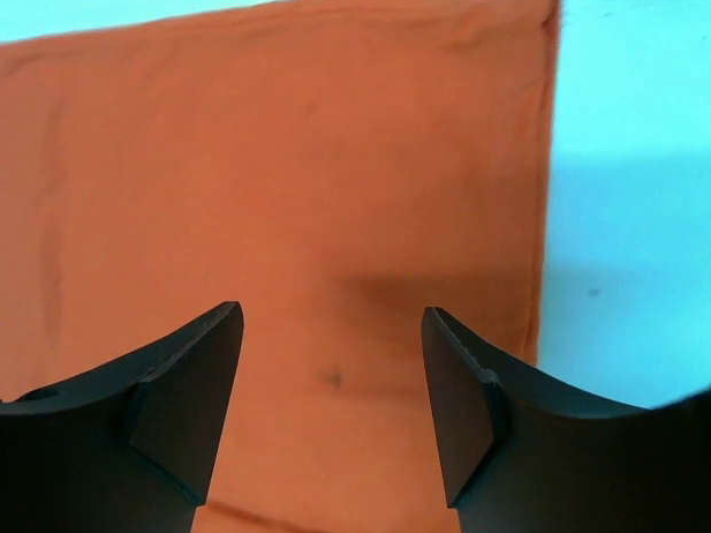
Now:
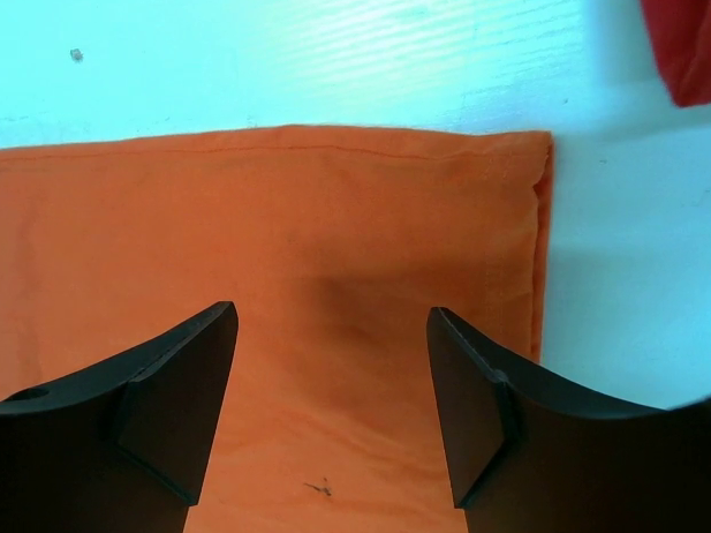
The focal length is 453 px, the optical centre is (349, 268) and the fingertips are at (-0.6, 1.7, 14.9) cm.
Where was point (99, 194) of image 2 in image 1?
[126, 79]
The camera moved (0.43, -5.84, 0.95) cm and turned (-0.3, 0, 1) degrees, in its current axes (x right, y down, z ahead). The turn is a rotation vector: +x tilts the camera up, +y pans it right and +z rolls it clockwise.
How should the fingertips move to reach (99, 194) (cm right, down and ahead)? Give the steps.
Match in image 1: (126, 79)
Lens distortion: small
With the camera's turn undone = (126, 79) rotated by (0.3, 0, -1) degrees = (122, 80)
Shift in y = 80 − 194 = -114 px
Pixels from centre = 80 − 268 = -188 px
Depth = (focal length × move down − pixels from centre × move ahead) / shift = (453 × (-5.84) − (-188) × 0.95) / (-114) = (-2645.52 − (-178.6)) / (-114) = -2466.92 / (-114) = 21.6 cm
Right of the camera = (x − centre x) × depth / focal length = (99 − 349) × 21.6 / 453 = -11.9 cm
Down from the camera = (y − centre y) × depth / focal length = (194 − 268) × 21.6 / 453 = -3.5 cm
Offset = (right, down, depth) − fingertips = (-11.9, -3.5, 21.6) − (-0.6, 1.7, 14.9) = (-11.3, -5.2, 6.7) cm
Between the fingers? no
